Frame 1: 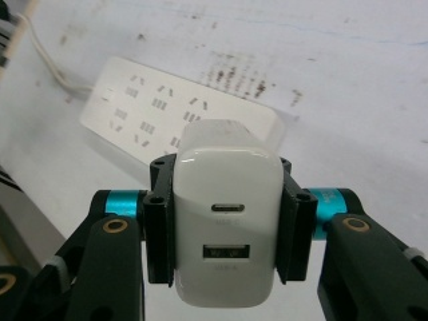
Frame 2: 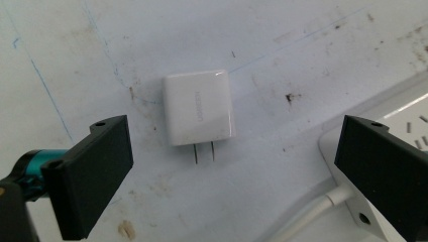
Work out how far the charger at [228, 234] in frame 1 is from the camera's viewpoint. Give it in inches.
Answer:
3.3
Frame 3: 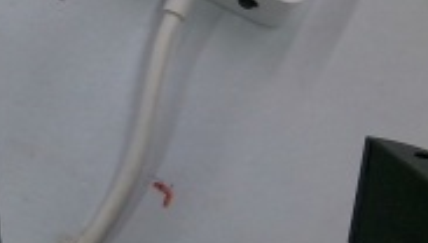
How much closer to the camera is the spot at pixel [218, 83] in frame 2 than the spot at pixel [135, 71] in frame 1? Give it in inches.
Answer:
5.8
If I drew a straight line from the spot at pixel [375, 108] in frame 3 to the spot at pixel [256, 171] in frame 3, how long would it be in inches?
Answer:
2.3
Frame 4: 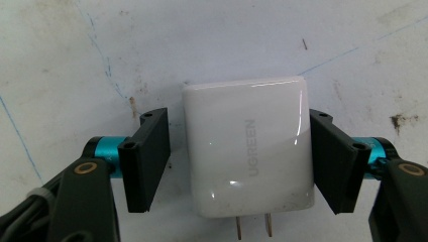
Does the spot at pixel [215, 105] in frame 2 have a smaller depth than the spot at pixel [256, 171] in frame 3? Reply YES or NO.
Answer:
YES
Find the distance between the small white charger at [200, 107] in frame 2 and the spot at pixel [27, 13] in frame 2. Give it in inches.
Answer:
6.0
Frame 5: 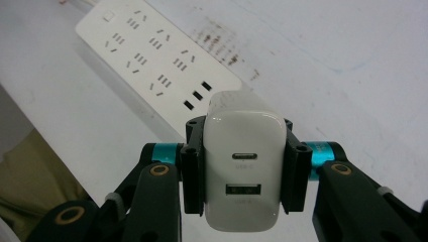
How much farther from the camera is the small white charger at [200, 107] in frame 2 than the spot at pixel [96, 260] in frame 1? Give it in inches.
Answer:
3.6
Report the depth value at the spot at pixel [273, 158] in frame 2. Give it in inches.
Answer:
7.0
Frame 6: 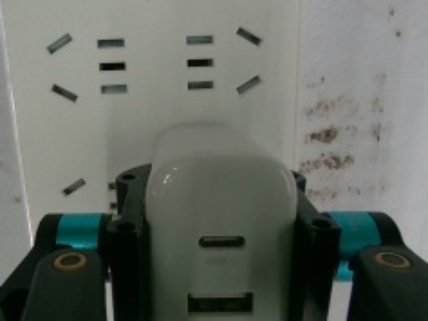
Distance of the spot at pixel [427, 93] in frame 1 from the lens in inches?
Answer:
8.2
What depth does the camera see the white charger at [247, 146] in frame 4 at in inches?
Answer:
3.1
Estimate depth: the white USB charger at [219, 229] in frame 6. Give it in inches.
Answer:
3.2
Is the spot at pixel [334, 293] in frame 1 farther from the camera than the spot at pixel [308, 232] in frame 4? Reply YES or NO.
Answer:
NO
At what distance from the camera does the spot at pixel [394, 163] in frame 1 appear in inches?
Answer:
8.1
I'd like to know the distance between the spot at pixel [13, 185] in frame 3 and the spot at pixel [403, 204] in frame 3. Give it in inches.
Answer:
6.2
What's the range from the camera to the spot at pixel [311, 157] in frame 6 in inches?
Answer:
6.2
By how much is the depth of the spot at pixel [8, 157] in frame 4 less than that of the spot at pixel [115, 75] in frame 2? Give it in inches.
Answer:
2.6
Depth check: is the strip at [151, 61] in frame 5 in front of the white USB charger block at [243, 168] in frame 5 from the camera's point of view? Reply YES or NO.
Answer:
NO
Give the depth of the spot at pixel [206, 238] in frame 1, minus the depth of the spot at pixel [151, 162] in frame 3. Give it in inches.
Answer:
-5.1
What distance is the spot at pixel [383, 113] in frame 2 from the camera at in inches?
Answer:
6.4
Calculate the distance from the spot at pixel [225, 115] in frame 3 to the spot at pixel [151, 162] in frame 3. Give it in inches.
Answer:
1.5
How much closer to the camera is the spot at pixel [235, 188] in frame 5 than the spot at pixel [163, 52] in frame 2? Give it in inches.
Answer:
3.5
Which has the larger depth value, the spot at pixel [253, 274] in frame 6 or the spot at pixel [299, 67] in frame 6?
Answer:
spot at pixel [299, 67] in frame 6
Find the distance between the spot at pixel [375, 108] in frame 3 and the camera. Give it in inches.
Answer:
9.1
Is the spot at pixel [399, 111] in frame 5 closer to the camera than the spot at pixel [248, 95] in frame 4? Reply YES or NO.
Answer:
NO
